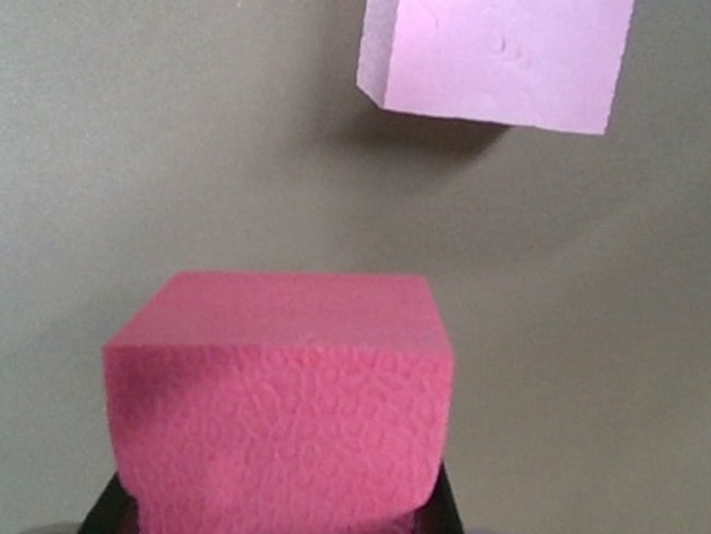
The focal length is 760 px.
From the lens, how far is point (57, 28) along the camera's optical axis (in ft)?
0.776

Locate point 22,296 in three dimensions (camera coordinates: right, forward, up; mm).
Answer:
(-118, 265, -10)

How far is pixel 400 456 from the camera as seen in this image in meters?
0.133

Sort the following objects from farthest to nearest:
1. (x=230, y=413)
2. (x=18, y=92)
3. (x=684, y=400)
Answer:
1. (x=684, y=400)
2. (x=18, y=92)
3. (x=230, y=413)

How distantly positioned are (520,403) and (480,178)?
95 mm

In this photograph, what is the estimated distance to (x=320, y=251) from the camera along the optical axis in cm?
27.5

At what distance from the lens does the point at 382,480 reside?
5.27 inches

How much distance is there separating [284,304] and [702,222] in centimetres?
20.2

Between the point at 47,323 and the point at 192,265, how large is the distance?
5.6 cm

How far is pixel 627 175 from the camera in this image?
0.281 m

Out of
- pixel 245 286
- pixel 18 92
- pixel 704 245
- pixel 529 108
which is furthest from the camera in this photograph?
pixel 704 245

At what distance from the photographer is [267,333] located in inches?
5.30

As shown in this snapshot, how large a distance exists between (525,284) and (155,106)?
0.150 metres

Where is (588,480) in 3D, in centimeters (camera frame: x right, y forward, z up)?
(9.8, 32.6, -8.9)

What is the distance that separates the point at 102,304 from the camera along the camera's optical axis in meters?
0.270

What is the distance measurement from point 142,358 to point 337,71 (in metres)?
0.153

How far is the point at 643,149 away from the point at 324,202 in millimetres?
119

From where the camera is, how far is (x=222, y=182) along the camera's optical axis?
10.28 inches

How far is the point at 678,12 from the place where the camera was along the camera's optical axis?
263 mm

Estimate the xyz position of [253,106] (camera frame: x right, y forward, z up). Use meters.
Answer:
(-0.035, 0.254, 0.054)

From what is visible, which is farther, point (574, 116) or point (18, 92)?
point (18, 92)

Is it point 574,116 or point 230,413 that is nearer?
point 230,413

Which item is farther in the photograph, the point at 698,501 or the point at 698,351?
the point at 698,501
